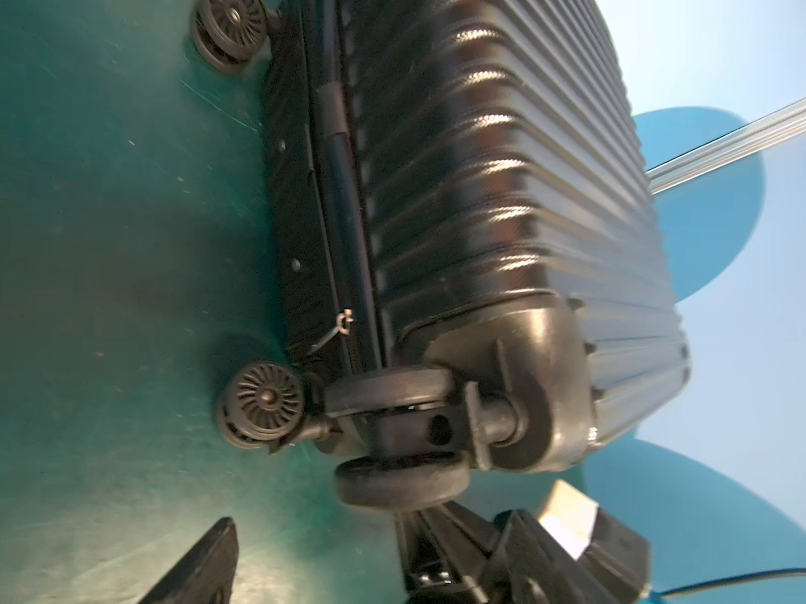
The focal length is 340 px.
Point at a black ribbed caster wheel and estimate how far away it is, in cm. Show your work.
Pixel: (260, 409)
Endpoints: (227, 440), (293, 374)
Size in pixels = sqrt((293 - 227)**2 + (440 - 374)**2) = 93 px
Physical size ~ 6.4 cm
Distance = focal length * physical size / size in pixels = 340 * 6.4 / 93 = 23.4 cm
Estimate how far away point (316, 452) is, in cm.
28.5
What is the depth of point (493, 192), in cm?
13.7
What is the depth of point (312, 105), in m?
0.20
